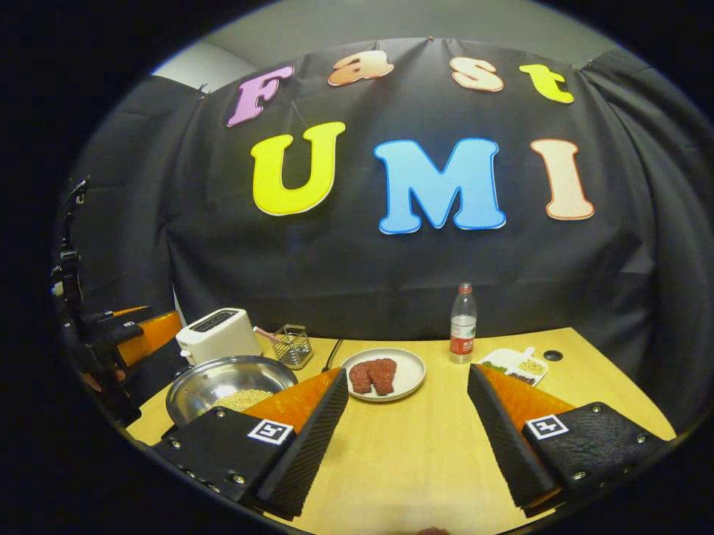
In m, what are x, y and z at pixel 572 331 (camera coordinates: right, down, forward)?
(0.639, 0.222, 0.477)

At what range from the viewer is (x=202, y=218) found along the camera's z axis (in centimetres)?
76.3

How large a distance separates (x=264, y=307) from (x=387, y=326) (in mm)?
431

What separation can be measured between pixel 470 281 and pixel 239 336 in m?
0.651

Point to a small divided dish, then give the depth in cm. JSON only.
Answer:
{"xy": [517, 365], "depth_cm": 41.6}

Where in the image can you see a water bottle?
(462, 323)

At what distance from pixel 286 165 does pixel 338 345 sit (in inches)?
25.44

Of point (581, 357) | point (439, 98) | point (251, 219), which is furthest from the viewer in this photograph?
point (251, 219)

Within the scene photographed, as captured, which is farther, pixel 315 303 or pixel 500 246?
pixel 315 303

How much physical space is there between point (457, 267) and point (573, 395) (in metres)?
0.475

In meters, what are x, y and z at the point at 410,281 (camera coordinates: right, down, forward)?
(0.146, 0.043, 0.638)

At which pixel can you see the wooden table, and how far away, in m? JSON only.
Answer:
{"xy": [407, 453], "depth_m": 0.271}

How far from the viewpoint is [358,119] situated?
0.582 metres

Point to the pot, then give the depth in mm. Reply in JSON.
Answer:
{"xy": [222, 380], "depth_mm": 403}

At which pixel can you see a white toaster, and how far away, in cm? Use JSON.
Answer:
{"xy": [215, 334], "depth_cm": 48.7}

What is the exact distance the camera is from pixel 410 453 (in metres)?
0.270

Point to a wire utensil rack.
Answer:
(291, 346)

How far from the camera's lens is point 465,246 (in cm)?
57.3

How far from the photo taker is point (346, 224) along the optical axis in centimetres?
65.2

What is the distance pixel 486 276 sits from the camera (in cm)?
56.9

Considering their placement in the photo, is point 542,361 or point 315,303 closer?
point 542,361

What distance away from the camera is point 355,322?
0.709 m

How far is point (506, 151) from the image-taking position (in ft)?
1.589
